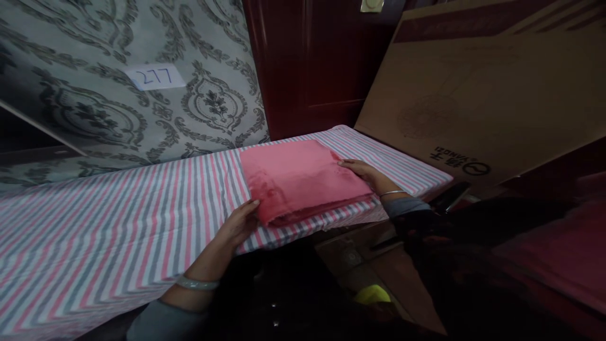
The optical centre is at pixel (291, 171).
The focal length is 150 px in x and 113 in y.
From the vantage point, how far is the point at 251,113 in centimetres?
63.5

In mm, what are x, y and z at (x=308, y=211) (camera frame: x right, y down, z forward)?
(38, 119, 341)

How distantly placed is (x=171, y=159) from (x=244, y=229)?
600 mm

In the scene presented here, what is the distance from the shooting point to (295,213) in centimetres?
32.7

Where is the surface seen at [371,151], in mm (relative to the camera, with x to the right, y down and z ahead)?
(343, -111, 655)

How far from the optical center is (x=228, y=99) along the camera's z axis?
1.843 ft

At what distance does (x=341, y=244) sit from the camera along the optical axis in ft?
3.193

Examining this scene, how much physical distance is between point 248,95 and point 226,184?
44.1 centimetres

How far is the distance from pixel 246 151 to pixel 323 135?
0.432 meters

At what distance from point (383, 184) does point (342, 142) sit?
40.8 centimetres

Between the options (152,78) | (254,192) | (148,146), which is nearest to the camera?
(254,192)

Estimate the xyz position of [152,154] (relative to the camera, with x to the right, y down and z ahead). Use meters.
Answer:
(-0.579, -0.088, 0.634)

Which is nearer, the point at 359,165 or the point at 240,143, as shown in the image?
the point at 359,165

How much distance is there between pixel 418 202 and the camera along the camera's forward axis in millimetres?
305

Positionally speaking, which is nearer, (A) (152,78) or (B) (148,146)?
(A) (152,78)

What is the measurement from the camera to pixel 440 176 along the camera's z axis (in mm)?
519

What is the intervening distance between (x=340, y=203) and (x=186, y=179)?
52.0 centimetres

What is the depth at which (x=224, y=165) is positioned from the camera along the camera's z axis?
589 millimetres

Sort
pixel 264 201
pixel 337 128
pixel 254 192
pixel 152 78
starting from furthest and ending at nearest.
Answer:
pixel 337 128 → pixel 152 78 → pixel 254 192 → pixel 264 201

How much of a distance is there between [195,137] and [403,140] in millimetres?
854

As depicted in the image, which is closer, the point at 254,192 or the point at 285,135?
the point at 254,192

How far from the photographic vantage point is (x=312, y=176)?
42.1 centimetres

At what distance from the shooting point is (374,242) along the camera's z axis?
3.240 feet
